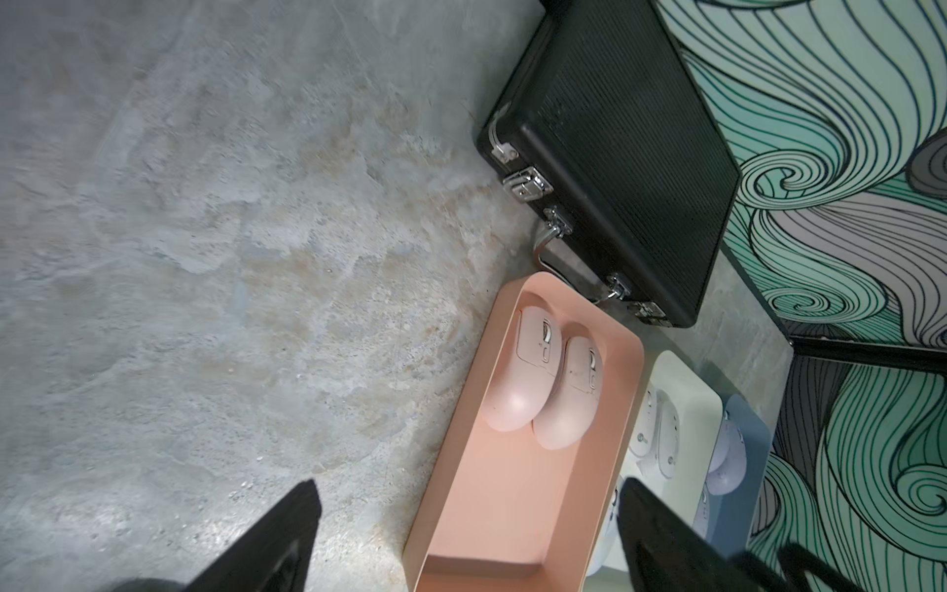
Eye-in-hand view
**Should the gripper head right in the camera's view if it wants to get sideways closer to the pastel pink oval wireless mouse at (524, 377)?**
yes

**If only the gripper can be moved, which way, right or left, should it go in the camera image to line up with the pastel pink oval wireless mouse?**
right

